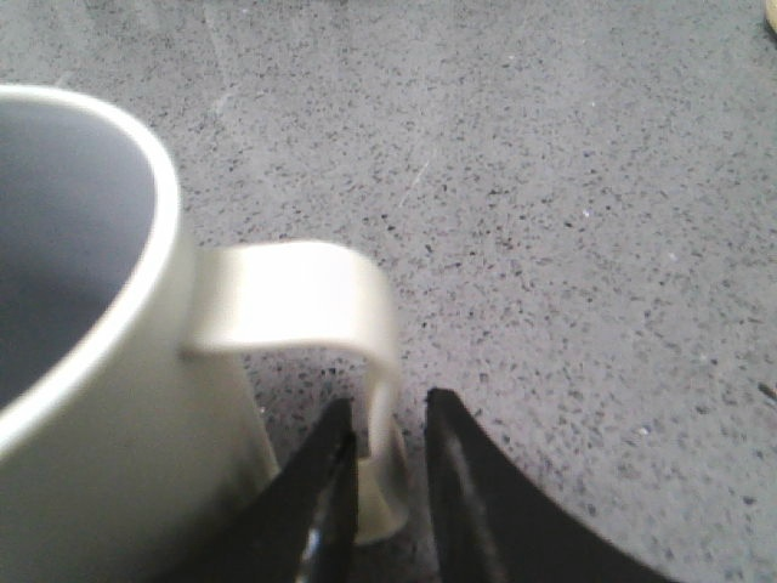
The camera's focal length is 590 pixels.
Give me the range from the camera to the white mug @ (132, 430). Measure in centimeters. approximately 5.5 cm
